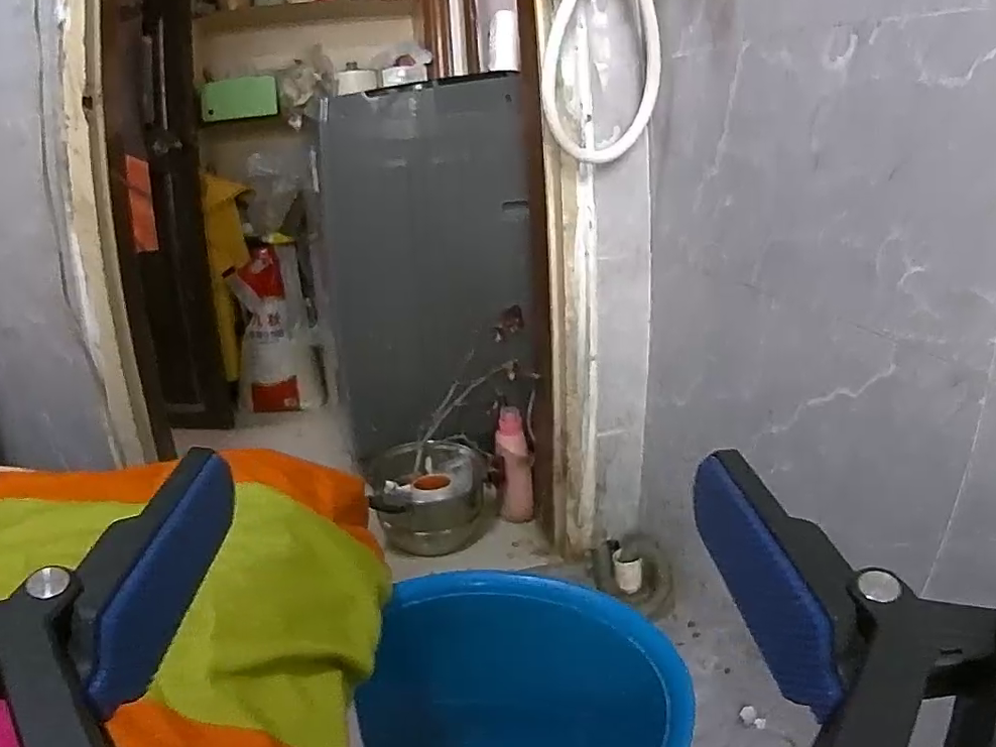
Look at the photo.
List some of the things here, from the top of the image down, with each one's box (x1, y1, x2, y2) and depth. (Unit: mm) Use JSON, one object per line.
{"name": "gray refrigerator", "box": [312, 74, 538, 463], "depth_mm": 1247}
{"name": "green box", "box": [200, 75, 279, 123], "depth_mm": 1801}
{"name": "pink bottle", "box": [495, 406, 534, 522], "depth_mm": 1163}
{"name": "metal pot", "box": [367, 441, 489, 556], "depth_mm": 1075}

